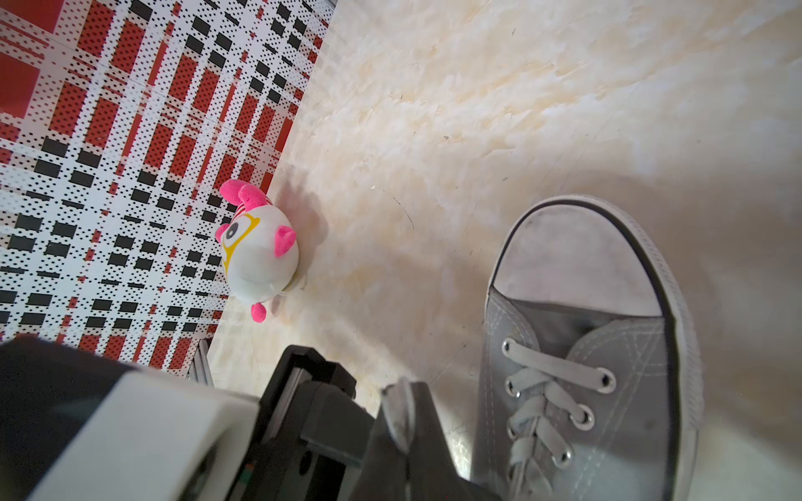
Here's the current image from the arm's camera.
(1) If the grey sneaker and the pink-and-white plush toy were lined up directly in front of the lens without changing how far each is from it, which would stay fully visible, the grey sneaker or the pink-and-white plush toy?
a: the grey sneaker
b: the pink-and-white plush toy
Solution: a
(2) Working right-to-left across the frame, which of the pink-and-white plush toy and the grey sneaker gets handled last, the grey sneaker or the pink-and-white plush toy?
a: the pink-and-white plush toy
b: the grey sneaker
Solution: a
(3) After a horizontal flip of the picture, which one should I tell a viewer is the leftmost, the grey sneaker or the pink-and-white plush toy?
a: the pink-and-white plush toy
b: the grey sneaker
Solution: b
(4) If you slide a sheet of paper up over the printed photo from its bottom edge, which of the pink-and-white plush toy or the grey sneaker gets hidden first?
a: the grey sneaker
b: the pink-and-white plush toy
Solution: a
